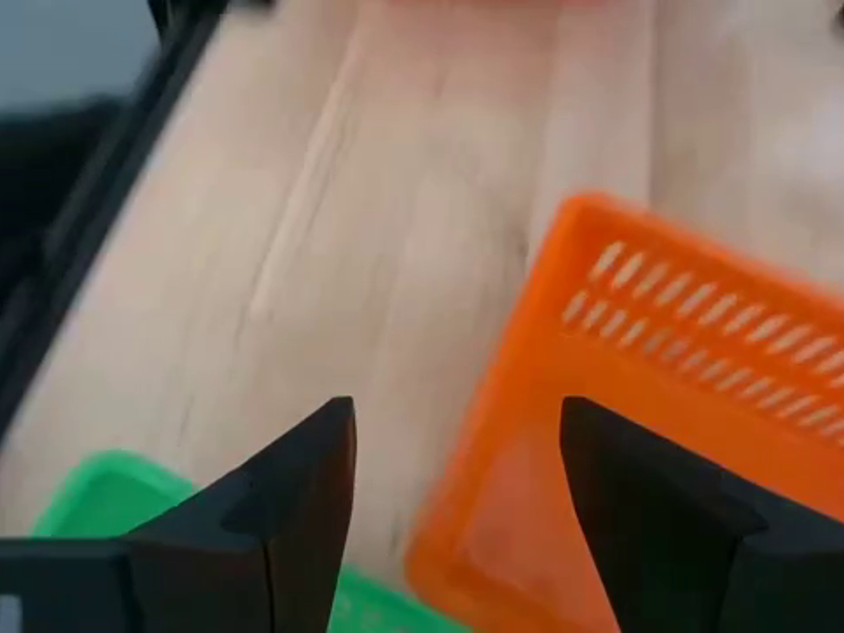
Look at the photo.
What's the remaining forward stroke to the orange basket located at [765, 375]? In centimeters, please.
6.9
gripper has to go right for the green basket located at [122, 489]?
no
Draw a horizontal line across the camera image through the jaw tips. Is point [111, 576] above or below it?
below
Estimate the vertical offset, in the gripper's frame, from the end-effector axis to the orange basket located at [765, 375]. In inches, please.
down 1.0
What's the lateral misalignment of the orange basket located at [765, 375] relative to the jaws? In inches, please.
right 4.0
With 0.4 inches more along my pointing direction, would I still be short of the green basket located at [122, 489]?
yes
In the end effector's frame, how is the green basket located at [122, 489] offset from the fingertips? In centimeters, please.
left 8.4; down 3.4; forward 2.2
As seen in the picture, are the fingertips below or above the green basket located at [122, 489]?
above
